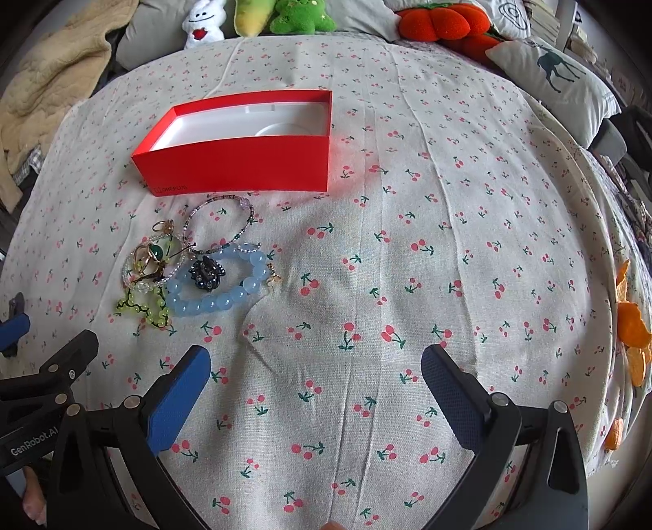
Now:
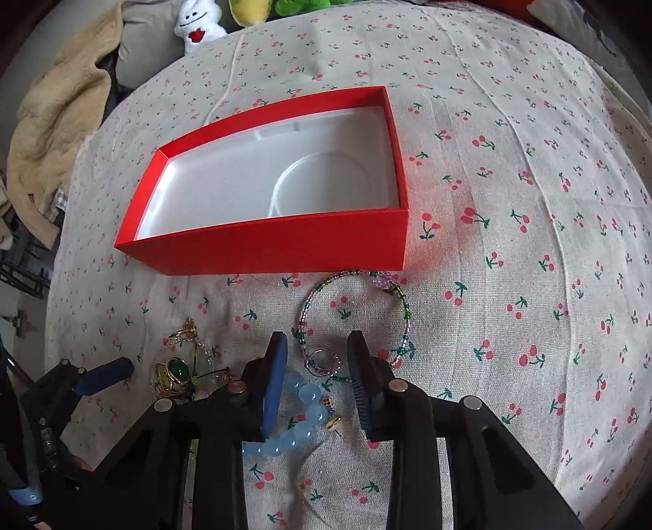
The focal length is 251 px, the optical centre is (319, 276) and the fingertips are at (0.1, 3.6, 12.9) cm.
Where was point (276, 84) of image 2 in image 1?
[259, 86]
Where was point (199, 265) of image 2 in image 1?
[190, 180]
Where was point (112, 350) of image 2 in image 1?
[87, 257]
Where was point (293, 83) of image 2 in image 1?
[271, 87]
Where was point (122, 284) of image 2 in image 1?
[112, 202]
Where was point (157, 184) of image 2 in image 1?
[168, 128]
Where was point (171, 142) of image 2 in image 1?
[184, 104]
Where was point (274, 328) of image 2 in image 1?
[237, 219]
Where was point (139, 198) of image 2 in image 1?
[154, 133]
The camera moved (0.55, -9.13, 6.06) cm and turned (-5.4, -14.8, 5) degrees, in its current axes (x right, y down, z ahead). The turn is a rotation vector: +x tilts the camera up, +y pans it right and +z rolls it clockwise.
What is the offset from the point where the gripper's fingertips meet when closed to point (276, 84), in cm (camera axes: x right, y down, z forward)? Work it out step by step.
In image 1: (259, 86)
Lens distortion: too large to triangulate
Depth ~ 21.3 cm
Right of the camera ~ -4.6 cm
Down from the camera ~ -21.0 cm
From the fingertips = (right, down, depth) - fingertips = (-4.6, -21.0, 21.3) - (0.1, 3.6, 12.9) = (-4.7, -24.6, 8.4) cm
Would the fingertips close on that exact spot? no
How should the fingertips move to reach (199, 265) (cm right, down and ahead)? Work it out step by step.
In image 1: (190, 180)
Lens distortion: too large to triangulate
Depth ~ 15.0 cm
Right of the camera ~ -7.8 cm
Down from the camera ~ -0.7 cm
From the fingertips = (right, down, depth) - fingertips = (-7.8, -0.7, 15.0) - (0.1, 3.6, 12.9) = (-7.9, -4.3, 2.1) cm
Would the fingertips close on that exact spot? no
